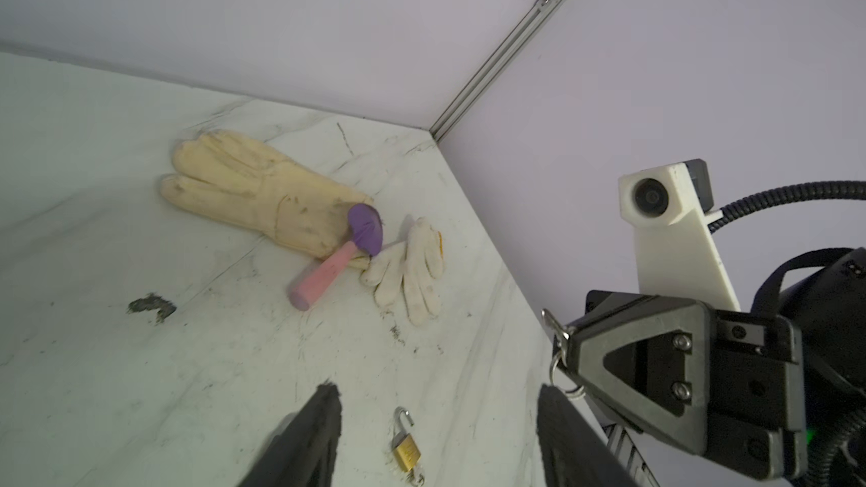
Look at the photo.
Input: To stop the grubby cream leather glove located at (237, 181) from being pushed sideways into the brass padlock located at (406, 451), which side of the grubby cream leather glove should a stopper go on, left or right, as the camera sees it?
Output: right
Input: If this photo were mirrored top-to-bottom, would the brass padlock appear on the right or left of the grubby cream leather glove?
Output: right
